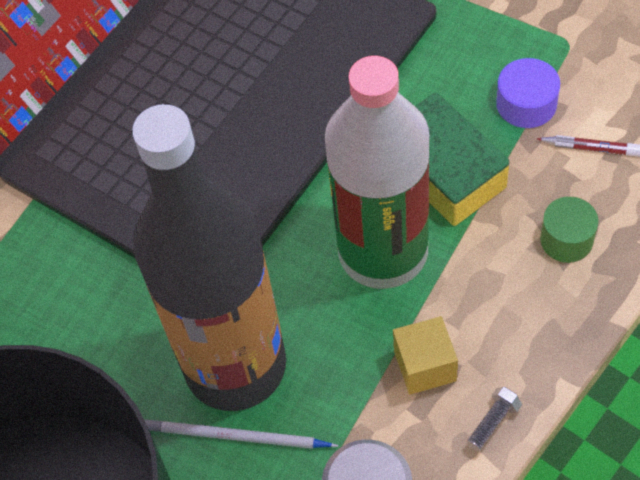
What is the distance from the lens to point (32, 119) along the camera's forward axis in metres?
1.02

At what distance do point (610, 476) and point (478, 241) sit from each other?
0.69 meters

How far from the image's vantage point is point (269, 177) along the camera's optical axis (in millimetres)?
989

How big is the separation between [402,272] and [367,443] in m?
0.21

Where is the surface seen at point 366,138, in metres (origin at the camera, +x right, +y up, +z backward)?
(0.029, 0.064, -0.800)

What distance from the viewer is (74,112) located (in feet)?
3.39

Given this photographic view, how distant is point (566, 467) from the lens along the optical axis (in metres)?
1.55

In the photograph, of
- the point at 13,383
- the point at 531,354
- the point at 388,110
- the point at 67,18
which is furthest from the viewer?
the point at 67,18

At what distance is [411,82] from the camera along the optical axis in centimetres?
103.9

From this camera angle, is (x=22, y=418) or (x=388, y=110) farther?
(x=22, y=418)

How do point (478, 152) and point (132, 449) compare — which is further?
point (478, 152)

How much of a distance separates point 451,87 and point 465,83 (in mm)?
12

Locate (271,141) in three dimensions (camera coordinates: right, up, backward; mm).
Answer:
(-38, 78, -1006)

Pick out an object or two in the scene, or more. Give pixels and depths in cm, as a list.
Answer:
- block [425,355]: 88.0 cm
- laptop [197,64]: 104.8 cm

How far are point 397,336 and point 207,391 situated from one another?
13.8 cm

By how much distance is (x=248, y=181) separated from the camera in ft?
3.24

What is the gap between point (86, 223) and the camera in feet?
3.22

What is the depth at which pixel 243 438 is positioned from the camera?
89.1 cm
